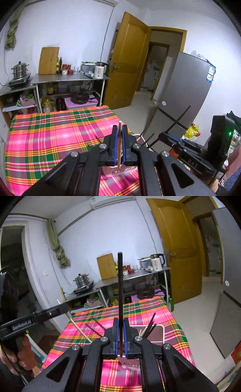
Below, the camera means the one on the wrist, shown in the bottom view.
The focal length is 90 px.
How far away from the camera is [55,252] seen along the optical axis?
1362 millimetres

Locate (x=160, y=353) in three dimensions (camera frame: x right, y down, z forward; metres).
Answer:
(0.034, 0.047, 0.061)

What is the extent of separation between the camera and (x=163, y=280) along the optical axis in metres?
1.479

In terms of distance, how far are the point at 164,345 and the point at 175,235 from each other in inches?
63.73

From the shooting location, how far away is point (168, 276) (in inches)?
53.44

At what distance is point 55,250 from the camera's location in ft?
4.379

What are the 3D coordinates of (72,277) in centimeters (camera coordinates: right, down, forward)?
(-98.7, -40.1, 172.9)

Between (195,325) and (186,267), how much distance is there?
0.957 metres

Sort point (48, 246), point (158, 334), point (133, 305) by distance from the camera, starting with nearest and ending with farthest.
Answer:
1. point (158, 334)
2. point (133, 305)
3. point (48, 246)

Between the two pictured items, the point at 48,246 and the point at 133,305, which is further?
the point at 48,246

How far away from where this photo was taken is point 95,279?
1743 millimetres

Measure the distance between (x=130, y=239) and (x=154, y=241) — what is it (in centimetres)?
44.9

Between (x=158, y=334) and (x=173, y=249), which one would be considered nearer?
(x=158, y=334)

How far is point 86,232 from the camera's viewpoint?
135.5cm

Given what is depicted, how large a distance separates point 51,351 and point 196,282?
2244mm

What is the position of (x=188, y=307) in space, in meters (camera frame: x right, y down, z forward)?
(1.213, 0.176, 1.308)

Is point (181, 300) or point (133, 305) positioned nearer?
point (133, 305)

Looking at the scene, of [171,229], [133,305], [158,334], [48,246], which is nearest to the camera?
[158,334]

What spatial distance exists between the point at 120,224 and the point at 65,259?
4.095ft

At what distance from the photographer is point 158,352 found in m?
0.063

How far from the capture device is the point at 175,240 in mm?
1049

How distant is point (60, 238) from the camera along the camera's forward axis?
135.3cm

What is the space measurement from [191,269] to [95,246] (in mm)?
1800
